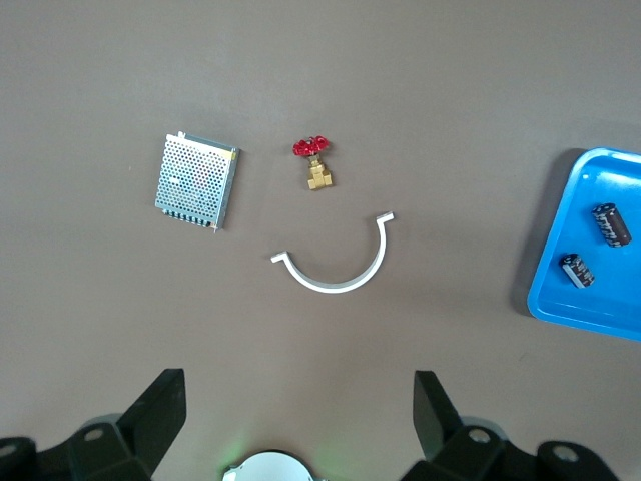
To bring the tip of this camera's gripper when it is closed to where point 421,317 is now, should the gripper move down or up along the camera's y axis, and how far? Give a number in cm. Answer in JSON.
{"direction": "down", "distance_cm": 5.6}

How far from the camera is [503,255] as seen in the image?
1.982 feet

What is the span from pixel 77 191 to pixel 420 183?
1.793ft

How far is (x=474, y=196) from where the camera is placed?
588 millimetres

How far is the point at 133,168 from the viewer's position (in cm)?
61.0

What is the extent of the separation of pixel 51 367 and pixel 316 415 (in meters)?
0.488

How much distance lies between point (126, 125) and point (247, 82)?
0.202m

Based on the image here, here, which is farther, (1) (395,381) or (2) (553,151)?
(1) (395,381)

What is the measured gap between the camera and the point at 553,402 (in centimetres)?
65.3

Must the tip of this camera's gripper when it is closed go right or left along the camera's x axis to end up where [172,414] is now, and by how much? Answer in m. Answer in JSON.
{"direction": "left", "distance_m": 0.045}

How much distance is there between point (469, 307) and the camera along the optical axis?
62.6 cm

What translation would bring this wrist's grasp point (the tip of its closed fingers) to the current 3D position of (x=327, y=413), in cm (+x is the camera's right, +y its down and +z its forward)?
(1.6, 23.6, 51.9)

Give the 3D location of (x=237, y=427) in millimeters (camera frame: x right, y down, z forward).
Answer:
(-156, 331, 701)

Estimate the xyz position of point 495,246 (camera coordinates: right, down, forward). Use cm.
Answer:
(26.7, 0.2, 60.2)

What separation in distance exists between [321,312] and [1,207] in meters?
0.556

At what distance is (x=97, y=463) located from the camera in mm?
95

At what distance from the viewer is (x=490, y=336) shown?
63.4 cm

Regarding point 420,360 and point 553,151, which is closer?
point 553,151

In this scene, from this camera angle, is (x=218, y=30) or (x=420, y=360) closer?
(x=218, y=30)

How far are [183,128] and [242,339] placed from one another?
0.354 metres

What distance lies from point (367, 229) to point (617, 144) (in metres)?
0.383

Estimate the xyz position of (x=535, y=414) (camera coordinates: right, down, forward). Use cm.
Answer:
(36.3, 29.1, 66.0)

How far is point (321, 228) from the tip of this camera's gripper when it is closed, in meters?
0.457

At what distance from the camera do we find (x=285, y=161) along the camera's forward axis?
59.4 cm

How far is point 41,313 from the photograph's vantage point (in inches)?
26.56
